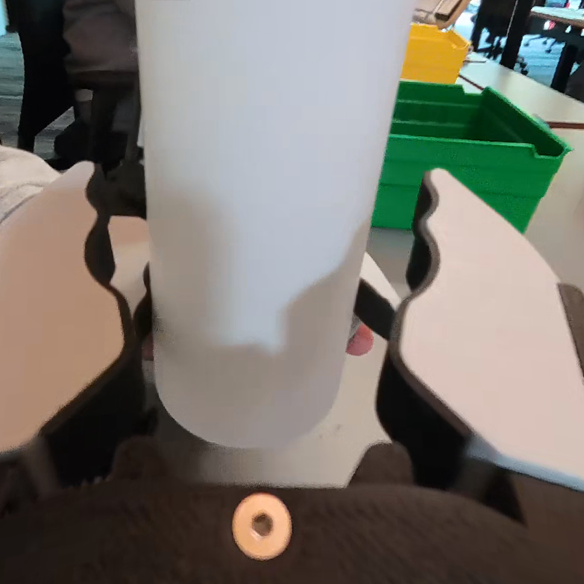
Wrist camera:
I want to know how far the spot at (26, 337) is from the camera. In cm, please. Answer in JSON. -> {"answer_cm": 7.6}
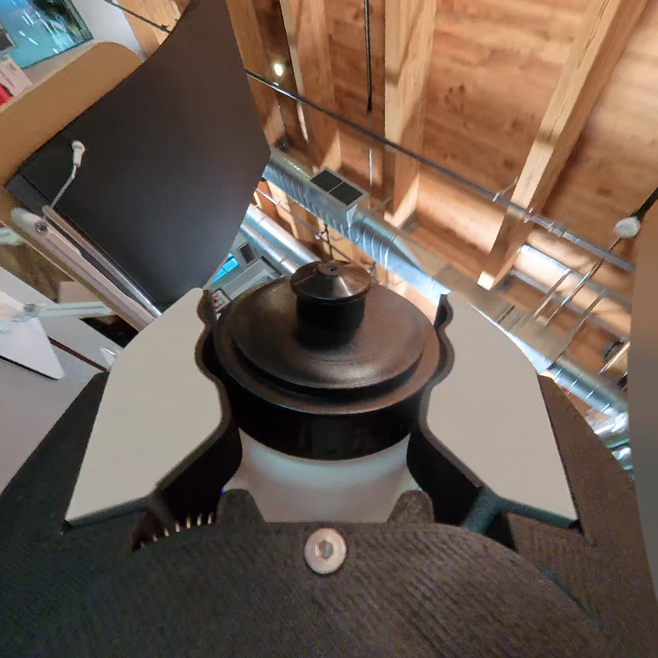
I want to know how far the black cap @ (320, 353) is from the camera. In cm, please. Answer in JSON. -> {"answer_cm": 9.3}
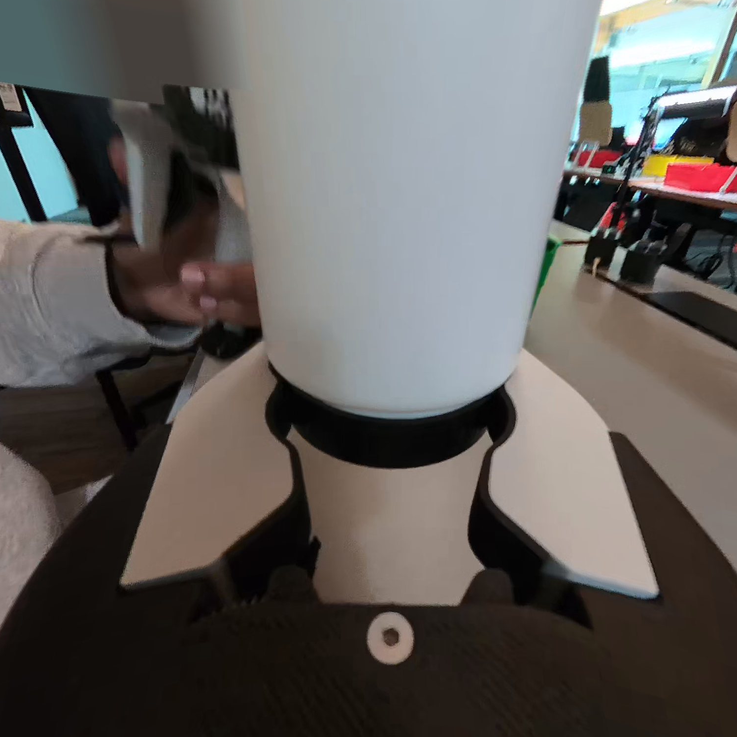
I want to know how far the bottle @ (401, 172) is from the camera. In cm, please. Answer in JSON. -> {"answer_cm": 6.3}
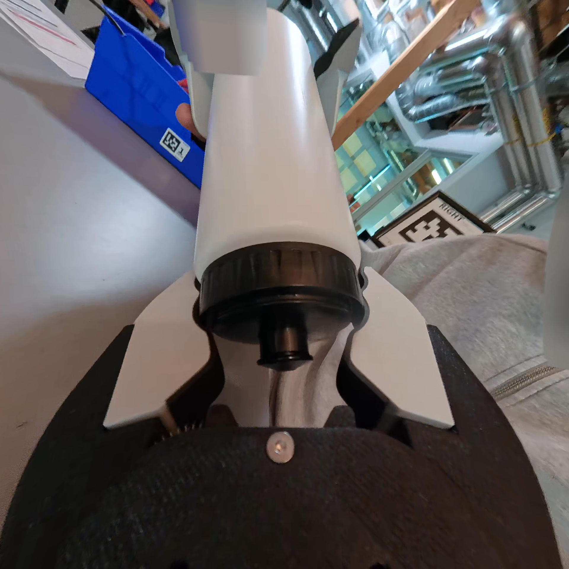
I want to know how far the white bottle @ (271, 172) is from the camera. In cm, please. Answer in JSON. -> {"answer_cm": 9.4}
